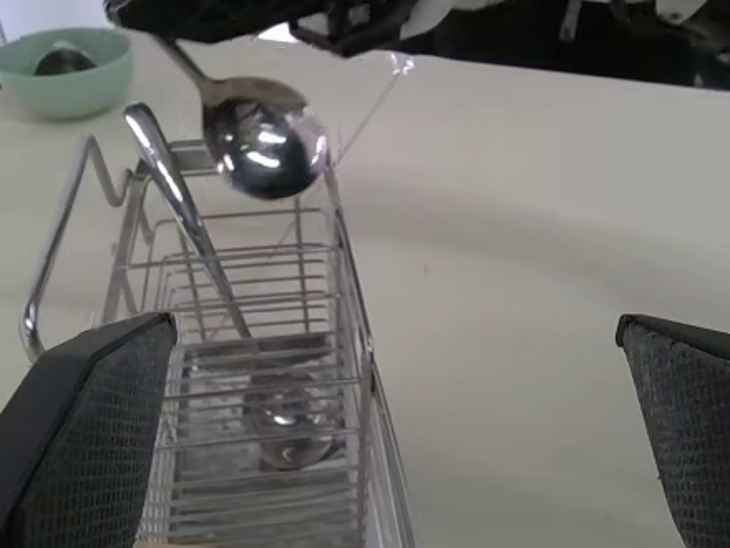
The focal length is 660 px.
Operator: Is the gap between the camera and the surface at [256, 404] smaller than 500mm? Yes or no?
Robot: Yes.
Operator: Tell me how far it is between the surface at [641, 376] and the surface at [622, 322]. Give it in mm. No need to be exact.
Robot: They're about 11mm apart.
Operator: Taking depth into account, what's the distance between the surface at [334, 2] and the surface at [213, 5] in mm? No need to be exact.
Robot: About 45mm apart.
Operator: In terms of distance to the camera, which is greater: the surface at [641, 376] or the surface at [213, 5]?
Robot: the surface at [213, 5]
Operator: Is the camera more than 100mm away from the surface at [334, 2]? Yes or no?
Robot: Yes.
Operator: Along the viewing direction, how far away is the surface at [622, 322] in mm? No need to be exact.
Robot: Its depth is about 109mm.
